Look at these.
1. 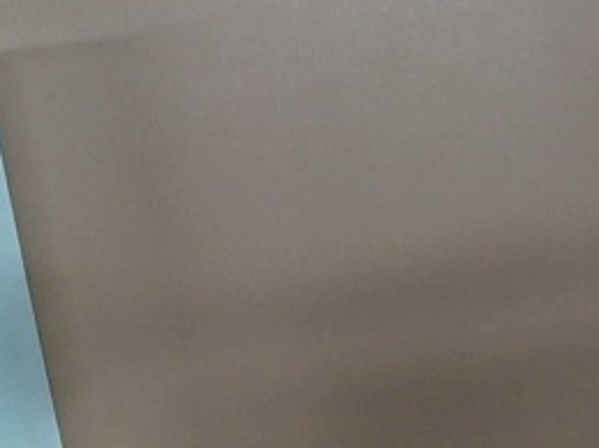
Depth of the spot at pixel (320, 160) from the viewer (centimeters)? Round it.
Around 57 centimetres.
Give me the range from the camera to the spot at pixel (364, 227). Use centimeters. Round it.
I'd say 57 centimetres.
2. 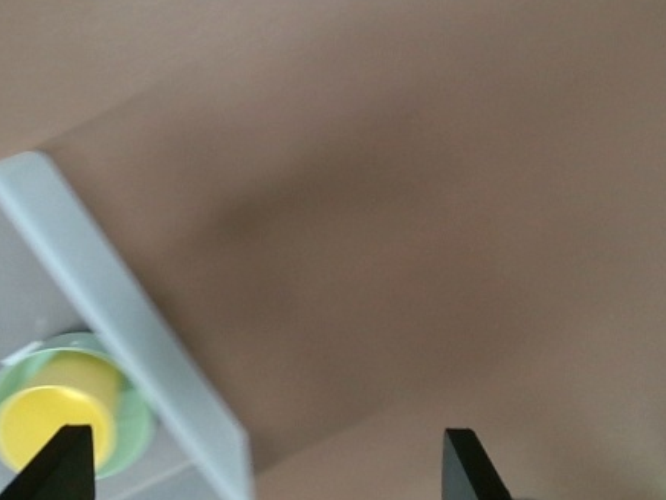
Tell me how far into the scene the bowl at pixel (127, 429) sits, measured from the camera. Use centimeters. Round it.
I'd say 45 centimetres.
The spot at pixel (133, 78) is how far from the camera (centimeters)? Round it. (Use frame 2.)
Somewhere near 41 centimetres.
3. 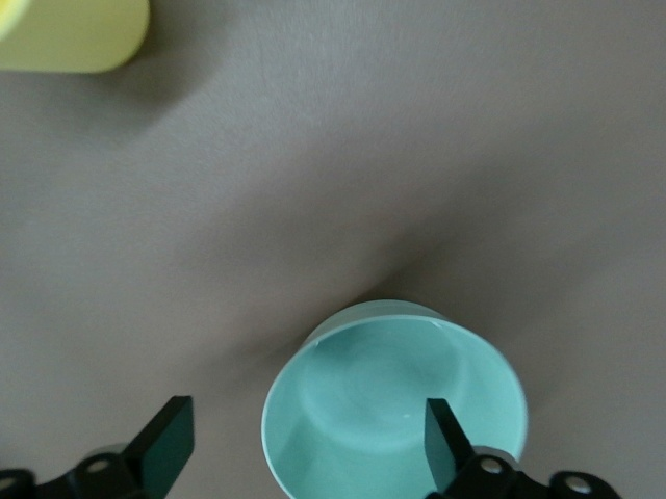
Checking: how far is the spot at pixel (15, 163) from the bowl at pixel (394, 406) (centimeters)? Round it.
Close to 22 centimetres.
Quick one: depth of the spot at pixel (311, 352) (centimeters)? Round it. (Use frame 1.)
It's about 59 centimetres away.
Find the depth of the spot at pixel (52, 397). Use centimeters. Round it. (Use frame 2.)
I'd estimate 40 centimetres.
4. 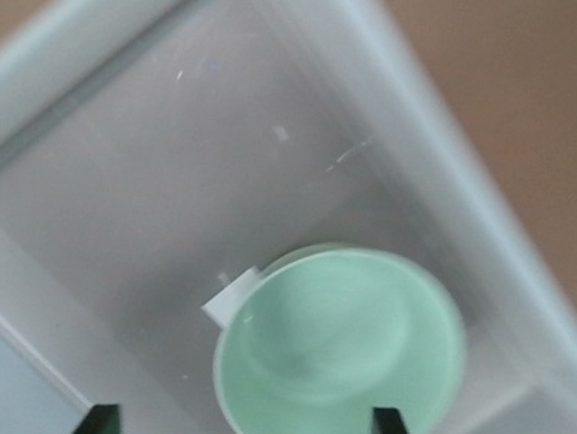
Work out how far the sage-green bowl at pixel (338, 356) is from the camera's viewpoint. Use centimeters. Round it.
32 centimetres.
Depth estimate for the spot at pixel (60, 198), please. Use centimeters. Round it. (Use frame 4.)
28 centimetres from the camera.
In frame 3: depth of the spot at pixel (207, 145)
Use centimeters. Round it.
About 18 centimetres from the camera.
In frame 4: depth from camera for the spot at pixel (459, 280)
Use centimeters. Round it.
That's 32 centimetres.
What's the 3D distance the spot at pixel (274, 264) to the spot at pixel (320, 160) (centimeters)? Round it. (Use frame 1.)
Just about 7 centimetres.
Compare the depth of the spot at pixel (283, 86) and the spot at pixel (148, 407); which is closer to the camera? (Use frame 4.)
The spot at pixel (283, 86) is in front.
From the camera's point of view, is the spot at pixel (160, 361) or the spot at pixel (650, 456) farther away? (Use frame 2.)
That would be the spot at pixel (650, 456).
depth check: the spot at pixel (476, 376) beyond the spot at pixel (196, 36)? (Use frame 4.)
yep
